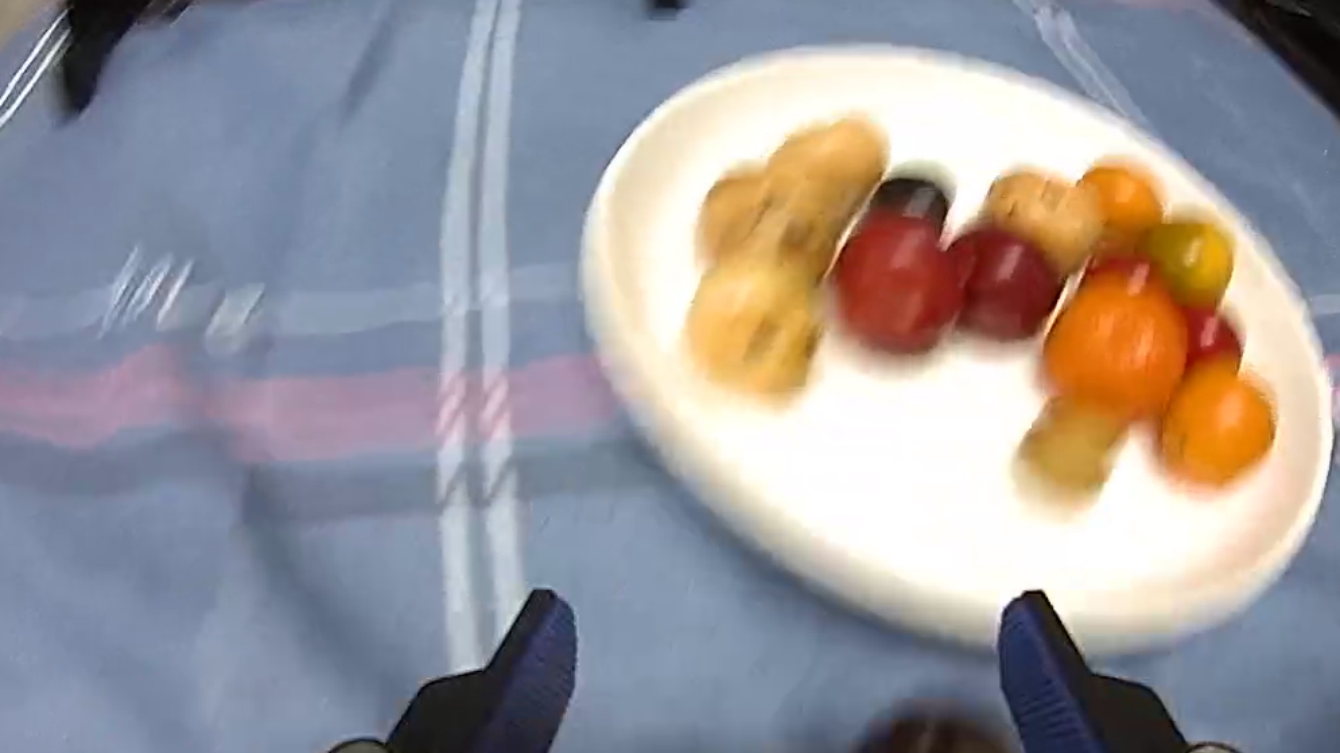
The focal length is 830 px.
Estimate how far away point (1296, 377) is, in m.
0.256
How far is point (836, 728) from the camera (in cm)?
19.0
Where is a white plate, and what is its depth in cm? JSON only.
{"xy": [877, 485], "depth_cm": 23.0}
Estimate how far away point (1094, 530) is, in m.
0.231
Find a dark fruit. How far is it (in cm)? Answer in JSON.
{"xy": [1012, 284], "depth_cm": 24.8}
